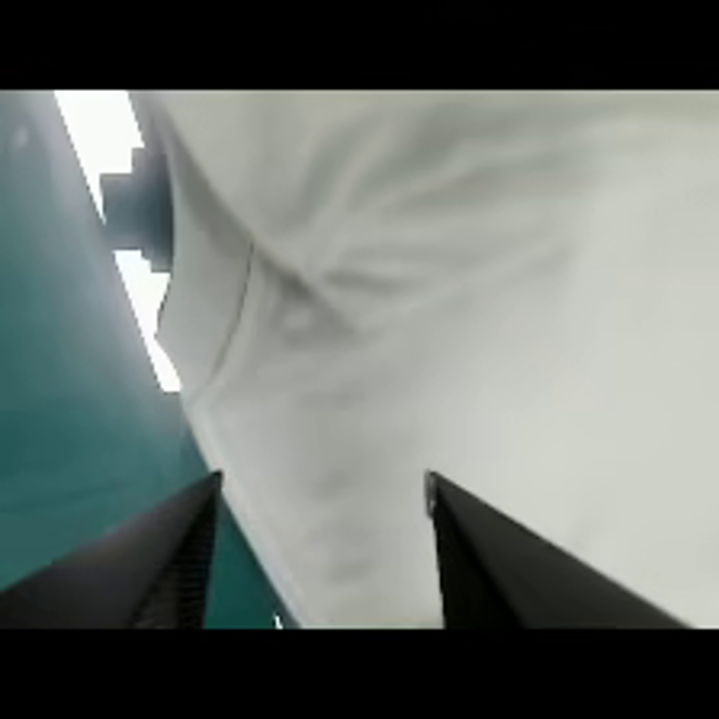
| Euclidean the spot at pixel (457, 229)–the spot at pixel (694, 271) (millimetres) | 97 |
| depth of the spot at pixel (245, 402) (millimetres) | 284 |
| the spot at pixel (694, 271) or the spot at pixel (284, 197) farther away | spot at pixel (694, 271) |
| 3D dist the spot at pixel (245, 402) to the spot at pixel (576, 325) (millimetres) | 128 |
